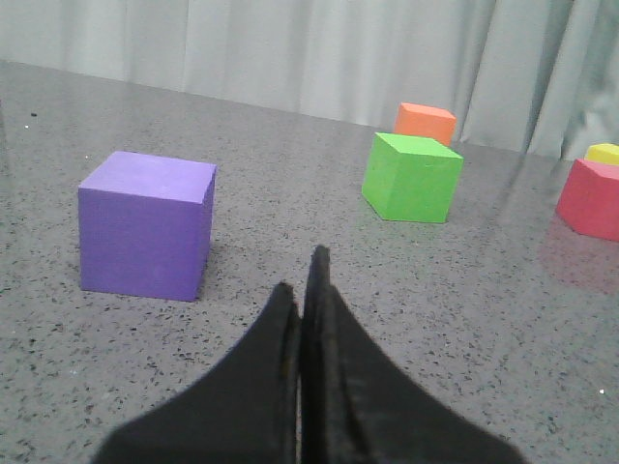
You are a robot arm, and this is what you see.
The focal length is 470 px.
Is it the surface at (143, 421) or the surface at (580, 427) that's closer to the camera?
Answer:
surface at (143, 421)
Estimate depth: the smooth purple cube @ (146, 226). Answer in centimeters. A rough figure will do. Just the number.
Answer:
24
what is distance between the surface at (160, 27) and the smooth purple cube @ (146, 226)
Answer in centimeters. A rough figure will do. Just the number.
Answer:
57
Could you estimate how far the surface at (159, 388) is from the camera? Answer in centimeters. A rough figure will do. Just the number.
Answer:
20
